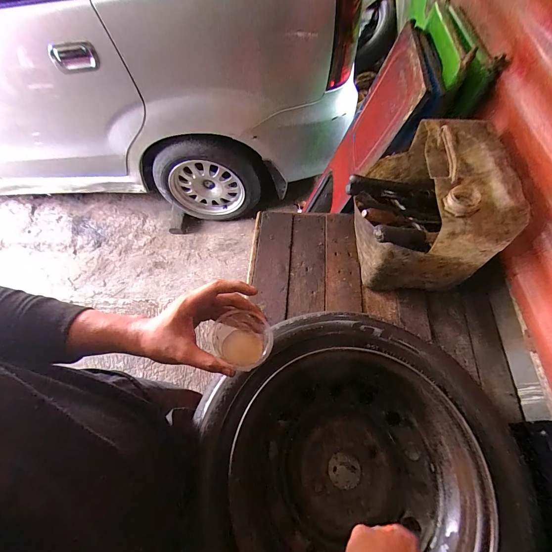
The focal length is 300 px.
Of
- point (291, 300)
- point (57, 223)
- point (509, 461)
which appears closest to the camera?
point (509, 461)

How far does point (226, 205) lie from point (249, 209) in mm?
132

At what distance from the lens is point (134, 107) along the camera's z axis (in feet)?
4.225

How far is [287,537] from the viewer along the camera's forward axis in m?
0.484

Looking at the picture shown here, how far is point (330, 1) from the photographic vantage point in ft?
3.130

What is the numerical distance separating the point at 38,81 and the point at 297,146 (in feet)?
4.690

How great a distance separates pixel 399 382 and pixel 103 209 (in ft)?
6.405

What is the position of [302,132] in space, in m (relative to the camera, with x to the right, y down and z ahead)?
(0.122, -0.652, 1.358)

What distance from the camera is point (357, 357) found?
0.541 m

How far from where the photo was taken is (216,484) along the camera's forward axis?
0.462 meters

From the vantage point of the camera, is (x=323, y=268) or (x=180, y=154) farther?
(x=180, y=154)

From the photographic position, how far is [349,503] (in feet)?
1.676

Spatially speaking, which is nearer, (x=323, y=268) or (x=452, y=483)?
(x=452, y=483)

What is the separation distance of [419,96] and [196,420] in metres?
0.808

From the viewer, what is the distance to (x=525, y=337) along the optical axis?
62.7 centimetres

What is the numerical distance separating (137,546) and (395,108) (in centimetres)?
103.6

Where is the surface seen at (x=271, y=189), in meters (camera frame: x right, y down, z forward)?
(-0.026, -0.472, 1.627)

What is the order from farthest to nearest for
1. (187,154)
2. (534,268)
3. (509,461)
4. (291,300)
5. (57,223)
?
(57,223) → (187,154) → (291,300) → (534,268) → (509,461)

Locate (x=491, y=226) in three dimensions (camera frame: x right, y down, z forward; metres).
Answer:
(0.385, -0.089, 0.534)

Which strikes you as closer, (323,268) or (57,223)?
(323,268)

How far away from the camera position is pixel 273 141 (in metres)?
1.391

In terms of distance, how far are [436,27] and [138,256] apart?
1640mm

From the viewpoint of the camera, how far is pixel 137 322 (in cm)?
36.2
